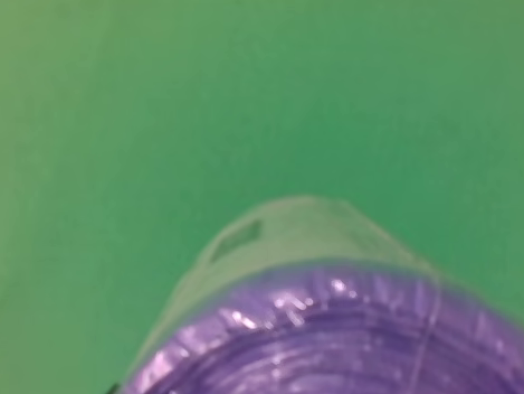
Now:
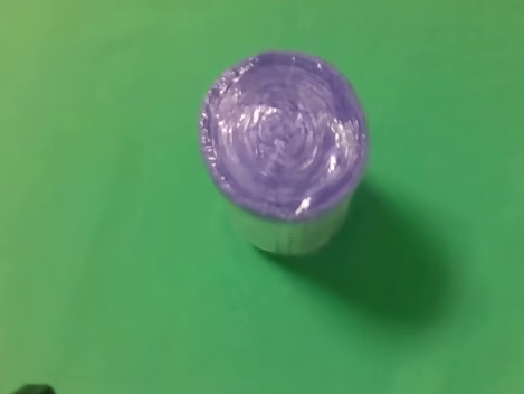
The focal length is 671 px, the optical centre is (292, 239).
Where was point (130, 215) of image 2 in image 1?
[45, 271]
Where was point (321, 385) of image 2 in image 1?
out of view
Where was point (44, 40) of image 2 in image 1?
out of view
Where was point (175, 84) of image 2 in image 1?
[149, 66]
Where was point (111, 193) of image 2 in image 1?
[20, 229]
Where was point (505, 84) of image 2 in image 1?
out of view
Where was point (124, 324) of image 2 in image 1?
out of view
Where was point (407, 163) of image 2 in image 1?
[498, 269]
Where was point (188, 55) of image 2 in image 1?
[177, 19]
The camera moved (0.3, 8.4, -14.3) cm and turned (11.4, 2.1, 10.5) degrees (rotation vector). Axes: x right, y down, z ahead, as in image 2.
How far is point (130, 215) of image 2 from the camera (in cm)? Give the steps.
In image 1: (45, 271)
Lens distortion: small
Without the rotation = (45, 271) rotated by (-11.4, -2.1, -10.5) degrees = (30, 459)
Shift in y = 459 - 215 = 244 px
Pixels from centre = 459 - 239 = 220 px
Depth = (focal length × move down - pixels from centre × move ahead) / shift = (671 × 8.4 - 220 × (-14.3)) / 244 = (5636.4 - (-3146)) / 244 = 8782.4 / 244 = 36.0 cm
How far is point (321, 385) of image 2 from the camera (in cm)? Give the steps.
In image 1: out of view, so can't triangulate
Estimated depth ≈ 34.6 cm
